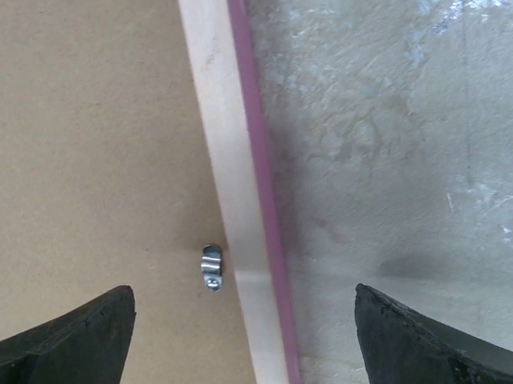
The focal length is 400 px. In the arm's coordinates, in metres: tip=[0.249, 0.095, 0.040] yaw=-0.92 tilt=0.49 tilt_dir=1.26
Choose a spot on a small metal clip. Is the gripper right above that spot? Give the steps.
Small metal clip: at (212, 252)
Going straight down, the gripper lands at: (255, 265)
Offset right in the picture ≈ -0.021 m
Offset up in the picture ≈ 0.000 m
Picture right, in the arm's axes = (cos(yaw), sin(yaw)) = (cos(-0.92), sin(-0.92)) = (0.606, -0.796)
Picture up, in the arm's axes = (-sin(yaw), cos(yaw)) = (0.796, 0.606)
Move = offset right × picture right + offset up × picture up = -0.021 × (0.606, -0.796) + 0.000 × (0.796, 0.606) = (-0.013, 0.017) m
Target = tip + move = (0.249, 0.095) + (-0.013, 0.017) = (0.236, 0.112) m
Distance to move = √((-0.013)² + 0.017²) = 0.021 m
Lined up (within 0.02 m)? 0.021 ≥ 0.02, so no
